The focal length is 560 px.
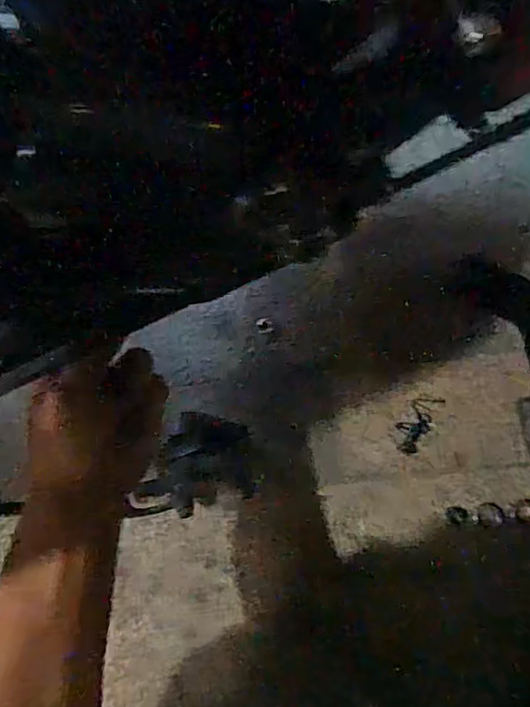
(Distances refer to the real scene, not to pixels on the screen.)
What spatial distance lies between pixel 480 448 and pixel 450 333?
4.04 inches

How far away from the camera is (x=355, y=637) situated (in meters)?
0.478

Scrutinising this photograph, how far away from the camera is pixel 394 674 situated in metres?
0.463

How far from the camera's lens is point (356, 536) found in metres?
0.487

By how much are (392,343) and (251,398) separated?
135mm

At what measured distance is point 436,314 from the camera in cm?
48.4

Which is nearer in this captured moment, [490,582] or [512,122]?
[512,122]

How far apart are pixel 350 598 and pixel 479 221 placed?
1.110ft

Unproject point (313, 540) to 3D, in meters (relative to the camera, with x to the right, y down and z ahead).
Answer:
(0.043, 0.166, 0.494)

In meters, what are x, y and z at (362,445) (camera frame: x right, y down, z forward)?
(0.086, 0.082, 0.495)

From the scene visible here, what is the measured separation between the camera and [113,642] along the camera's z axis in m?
0.488

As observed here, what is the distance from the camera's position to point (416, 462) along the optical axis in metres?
0.486

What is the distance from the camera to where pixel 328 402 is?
50.2 cm

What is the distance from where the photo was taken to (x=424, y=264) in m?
0.478

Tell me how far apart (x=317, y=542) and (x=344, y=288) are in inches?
8.88

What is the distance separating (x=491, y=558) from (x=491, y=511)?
3.8cm

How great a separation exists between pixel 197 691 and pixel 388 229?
434mm

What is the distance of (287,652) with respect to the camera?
19.18 inches

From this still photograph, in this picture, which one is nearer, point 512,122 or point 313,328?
point 512,122

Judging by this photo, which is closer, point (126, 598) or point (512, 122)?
point (512, 122)

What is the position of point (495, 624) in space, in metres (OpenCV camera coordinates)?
(0.189, 0.221, 0.456)
